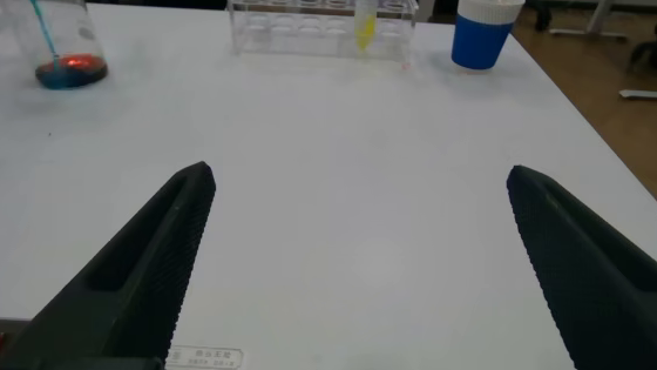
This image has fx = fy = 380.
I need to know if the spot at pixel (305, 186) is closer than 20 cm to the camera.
no
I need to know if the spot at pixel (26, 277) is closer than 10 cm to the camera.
no
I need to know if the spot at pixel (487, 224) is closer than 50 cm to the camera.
yes
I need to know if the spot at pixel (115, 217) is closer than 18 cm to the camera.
no
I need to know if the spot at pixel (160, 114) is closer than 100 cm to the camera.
yes
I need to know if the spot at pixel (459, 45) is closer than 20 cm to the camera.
no
